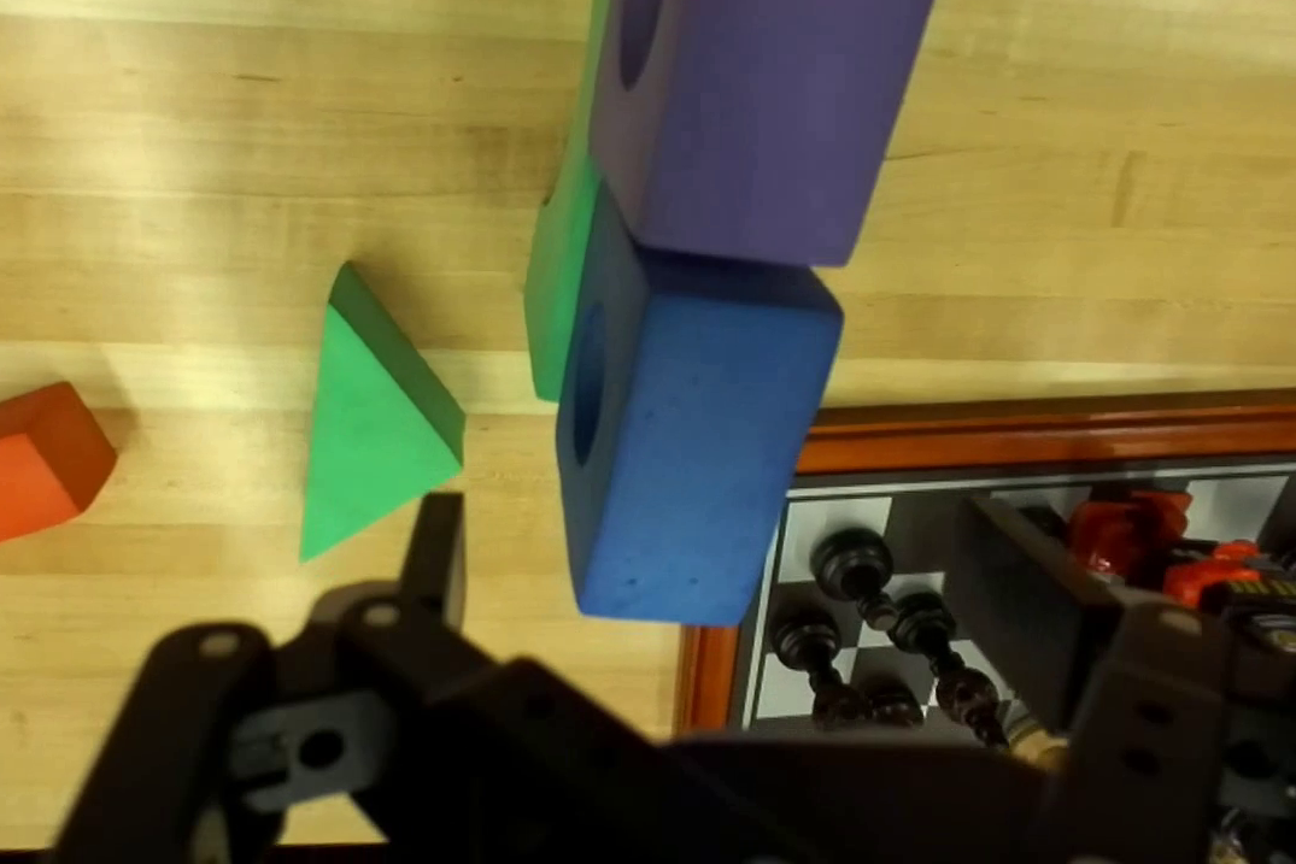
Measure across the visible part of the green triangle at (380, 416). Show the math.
True size: about 5.5 cm
Opposite edges: (312, 411), (464, 424)
Size in pixels = sqrt((464 - 312)^2 + (424 - 411)^2) = 153 px
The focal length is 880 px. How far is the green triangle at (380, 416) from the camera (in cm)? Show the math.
Depth = focal length * true size / size in pixels = 880 * 5.5 / 153 = 31.6 cm
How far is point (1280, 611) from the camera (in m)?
0.284
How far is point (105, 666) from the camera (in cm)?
38.7
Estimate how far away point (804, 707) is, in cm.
39.1
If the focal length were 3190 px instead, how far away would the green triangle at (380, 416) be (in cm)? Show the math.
Depth = focal length * true size / size in pixels = 3190 * 5.5 / 153 = 114.7 cm
